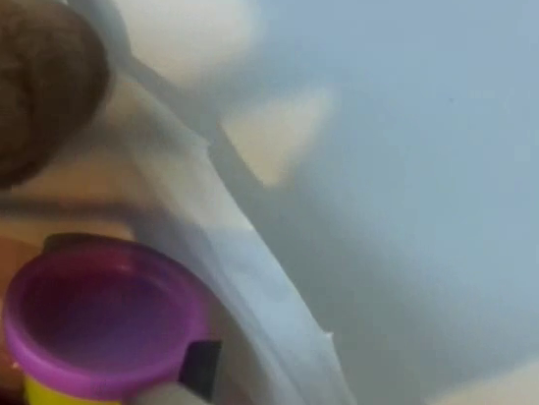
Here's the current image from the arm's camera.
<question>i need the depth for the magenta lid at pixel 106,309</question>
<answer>Estimated at 18.3 cm.</answer>
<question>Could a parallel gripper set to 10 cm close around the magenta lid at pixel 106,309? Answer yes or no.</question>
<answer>yes</answer>
